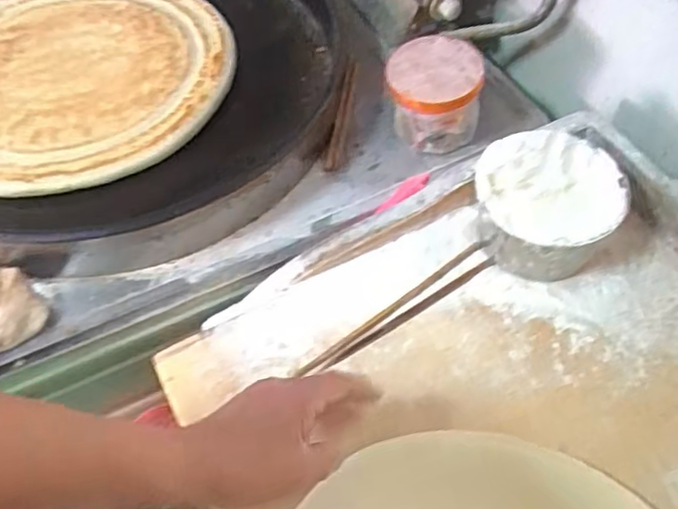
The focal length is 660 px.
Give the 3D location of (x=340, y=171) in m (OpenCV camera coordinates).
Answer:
(0.002, -0.090, 0.712)

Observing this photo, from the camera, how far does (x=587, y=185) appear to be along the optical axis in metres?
0.60

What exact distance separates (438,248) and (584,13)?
311 mm

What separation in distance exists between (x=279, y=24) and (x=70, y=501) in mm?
647

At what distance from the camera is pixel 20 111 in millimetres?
724

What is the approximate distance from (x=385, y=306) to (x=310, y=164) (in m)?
0.21

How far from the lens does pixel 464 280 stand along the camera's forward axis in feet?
2.03

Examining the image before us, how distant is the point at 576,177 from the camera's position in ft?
1.99

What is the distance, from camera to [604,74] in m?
0.73

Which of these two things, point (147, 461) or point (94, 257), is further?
point (94, 257)

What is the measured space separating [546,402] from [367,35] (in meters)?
0.50

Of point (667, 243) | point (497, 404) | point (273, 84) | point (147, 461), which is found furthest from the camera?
point (273, 84)

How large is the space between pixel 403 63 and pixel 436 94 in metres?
0.05

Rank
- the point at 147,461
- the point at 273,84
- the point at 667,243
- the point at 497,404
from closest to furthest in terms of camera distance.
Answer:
the point at 147,461, the point at 497,404, the point at 667,243, the point at 273,84

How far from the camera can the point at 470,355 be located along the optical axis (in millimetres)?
582

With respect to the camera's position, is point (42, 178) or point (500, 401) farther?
point (42, 178)

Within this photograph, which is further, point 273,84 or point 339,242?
point 273,84

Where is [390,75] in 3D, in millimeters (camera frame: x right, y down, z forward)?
(52, -182, 668)

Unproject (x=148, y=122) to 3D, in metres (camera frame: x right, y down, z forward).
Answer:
(-0.207, -0.143, 0.711)

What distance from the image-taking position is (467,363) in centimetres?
57.8

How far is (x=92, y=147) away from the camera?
68.8cm

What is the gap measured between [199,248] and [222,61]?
233 millimetres

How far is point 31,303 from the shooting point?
598 mm
